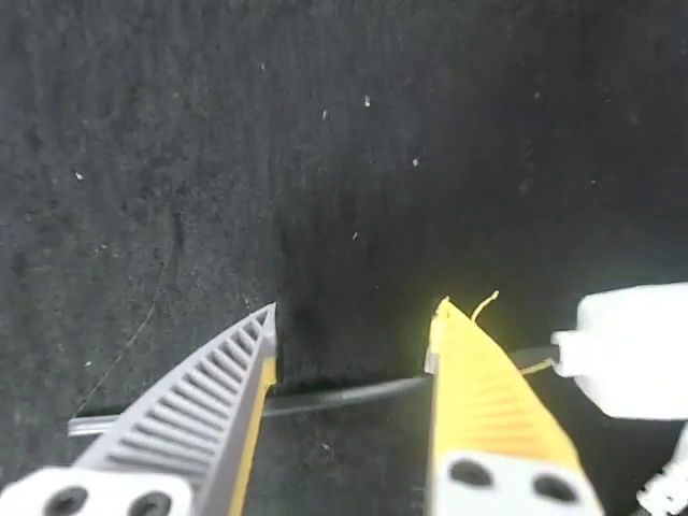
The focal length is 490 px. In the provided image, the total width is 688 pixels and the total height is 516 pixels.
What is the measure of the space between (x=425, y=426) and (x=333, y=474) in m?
0.029

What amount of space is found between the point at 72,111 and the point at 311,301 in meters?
0.074

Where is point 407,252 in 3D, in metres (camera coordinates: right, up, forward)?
(0.020, 0.000, 0.128)

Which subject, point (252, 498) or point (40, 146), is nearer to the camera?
point (40, 146)

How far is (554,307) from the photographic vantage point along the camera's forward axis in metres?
0.133

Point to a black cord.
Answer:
(333, 396)

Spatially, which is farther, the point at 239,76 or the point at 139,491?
the point at 239,76

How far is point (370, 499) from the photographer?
14.3 centimetres

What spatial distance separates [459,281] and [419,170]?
0.032 meters

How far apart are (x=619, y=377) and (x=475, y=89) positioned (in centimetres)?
7.8

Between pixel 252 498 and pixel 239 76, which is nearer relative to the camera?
pixel 239 76

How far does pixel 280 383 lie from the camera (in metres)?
0.132

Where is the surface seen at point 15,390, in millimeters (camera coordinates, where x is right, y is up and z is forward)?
(-83, -37, 129)

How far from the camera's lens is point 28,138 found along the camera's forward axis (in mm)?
117

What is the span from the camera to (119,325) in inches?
4.99

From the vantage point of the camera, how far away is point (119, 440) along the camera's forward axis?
0.081 metres

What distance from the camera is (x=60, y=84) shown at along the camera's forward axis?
0.116 m

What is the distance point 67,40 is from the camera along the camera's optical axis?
11.4 cm
